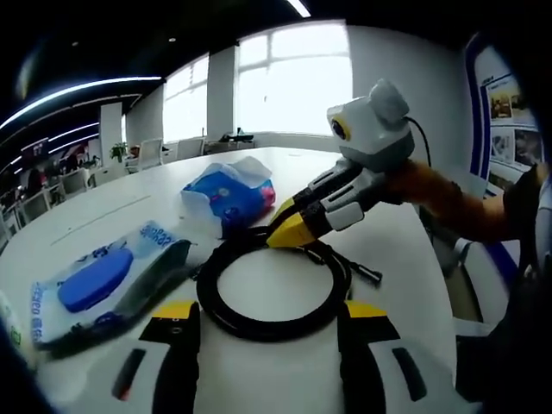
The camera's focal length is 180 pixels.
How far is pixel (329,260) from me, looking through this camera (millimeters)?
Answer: 173 mm
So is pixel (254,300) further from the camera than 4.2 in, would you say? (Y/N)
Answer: Y
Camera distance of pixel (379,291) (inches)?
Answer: 5.5 in
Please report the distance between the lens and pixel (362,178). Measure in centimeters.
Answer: 14.7 cm
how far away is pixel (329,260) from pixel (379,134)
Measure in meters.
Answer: 0.125 m
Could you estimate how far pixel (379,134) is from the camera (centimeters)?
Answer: 11.2 cm
